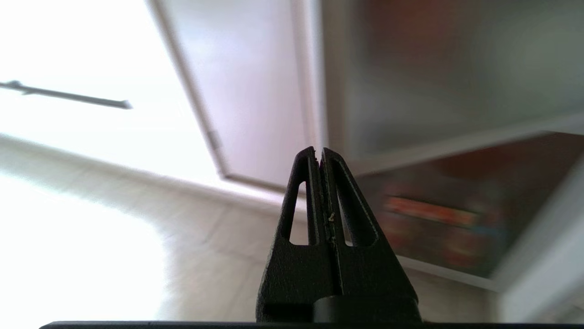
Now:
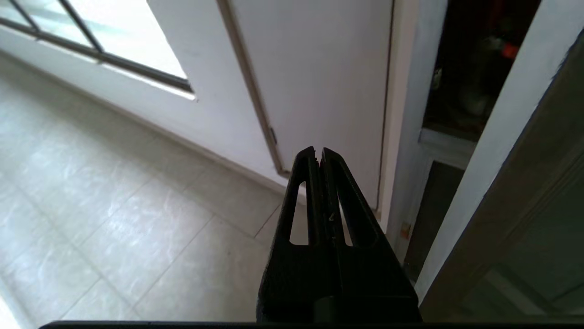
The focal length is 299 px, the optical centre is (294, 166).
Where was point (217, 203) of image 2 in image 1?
[163, 219]
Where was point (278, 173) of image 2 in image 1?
[221, 178]
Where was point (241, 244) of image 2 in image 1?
[192, 251]
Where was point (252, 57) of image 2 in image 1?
[187, 62]
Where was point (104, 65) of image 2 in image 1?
[26, 97]
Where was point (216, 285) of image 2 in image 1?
[171, 294]
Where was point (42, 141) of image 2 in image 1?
out of view
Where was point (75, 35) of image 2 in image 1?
out of view
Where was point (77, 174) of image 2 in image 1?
out of view
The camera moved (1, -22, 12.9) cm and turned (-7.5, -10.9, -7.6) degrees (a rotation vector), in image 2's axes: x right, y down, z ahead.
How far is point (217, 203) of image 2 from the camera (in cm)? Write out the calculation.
Same point in image 1: (163, 219)
Lens distortion: small
With the camera's turn undone = (163, 219) rotated by (7.5, 10.9, 7.6) degrees = (224, 164)
Shift in y = 164 - 203 = -39 px
Pixels from centre = 164 - 166 = -2 px
Depth = (focal length · move down - pixels from centre · move ahead) / shift = (299 · (-22) - (-2) · 12.9) / (-39) = (-6578 - (-25.8)) / (-39) = -6552.2 / (-39) = 168.0 cm
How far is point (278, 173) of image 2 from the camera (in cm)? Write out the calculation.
Same point in image 1: (221, 178)
Lens distortion: small
With the camera's turn undone = (221, 178) rotated by (7.5, 10.9, 7.6) degrees = (281, 133)
Shift in y = 133 - 173 = -40 px
Pixels from centre = 133 - 166 = -33 px
Depth = (focal length · move down - pixels from centre · move ahead) / shift = (299 · (-22) - (-33) · 12.9) / (-40) = (-6578 - (-425.7)) / (-40) = -6152.3 / (-40) = 153.8 cm
